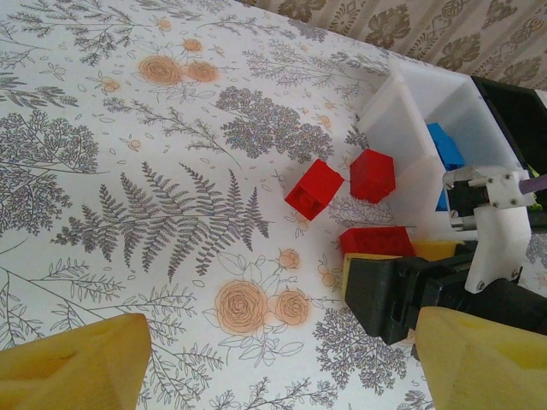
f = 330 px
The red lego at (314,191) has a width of 3.1 cm.
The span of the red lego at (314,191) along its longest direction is 4.8 cm.
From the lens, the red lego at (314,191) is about 28.3 cm away.
